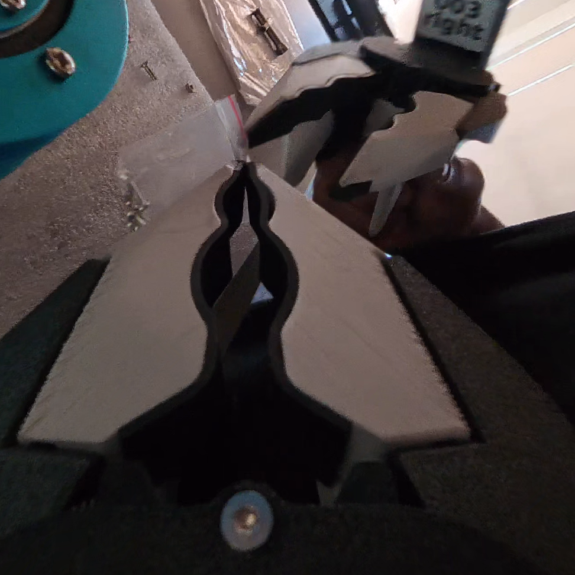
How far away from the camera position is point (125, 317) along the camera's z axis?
0.081 metres

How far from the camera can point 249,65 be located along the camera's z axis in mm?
345

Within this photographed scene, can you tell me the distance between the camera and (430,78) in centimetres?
22.2

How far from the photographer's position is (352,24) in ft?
6.601

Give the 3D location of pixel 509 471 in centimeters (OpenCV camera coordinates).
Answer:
(2.7, 2.2, 6.7)

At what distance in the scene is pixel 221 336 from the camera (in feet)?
0.738

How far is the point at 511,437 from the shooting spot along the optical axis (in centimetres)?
7.0

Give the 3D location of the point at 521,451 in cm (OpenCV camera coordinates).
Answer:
(3.0, 2.0, 6.9)

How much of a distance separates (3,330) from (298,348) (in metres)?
0.102

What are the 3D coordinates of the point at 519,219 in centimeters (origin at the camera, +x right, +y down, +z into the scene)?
(122.7, -39.7, 263.1)

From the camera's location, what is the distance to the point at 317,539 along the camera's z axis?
0.055 meters

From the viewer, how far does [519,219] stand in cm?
263.1

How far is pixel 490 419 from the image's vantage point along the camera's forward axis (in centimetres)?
7.2
